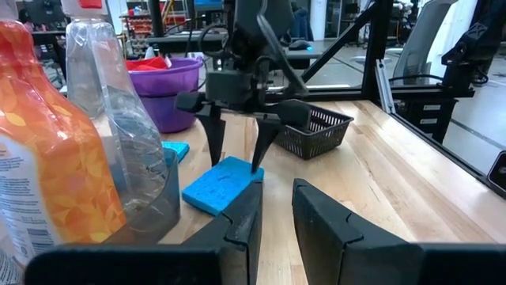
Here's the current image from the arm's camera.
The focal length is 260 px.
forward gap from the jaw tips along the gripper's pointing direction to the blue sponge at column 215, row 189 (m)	0.189
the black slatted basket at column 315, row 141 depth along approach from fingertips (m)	0.289
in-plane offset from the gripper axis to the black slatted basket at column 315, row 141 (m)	0.084 to the right; 0.078 down
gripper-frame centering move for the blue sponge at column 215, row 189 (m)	0.061 to the left; 0.108 down
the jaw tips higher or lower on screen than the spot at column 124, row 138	lower
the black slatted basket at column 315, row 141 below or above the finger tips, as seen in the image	above
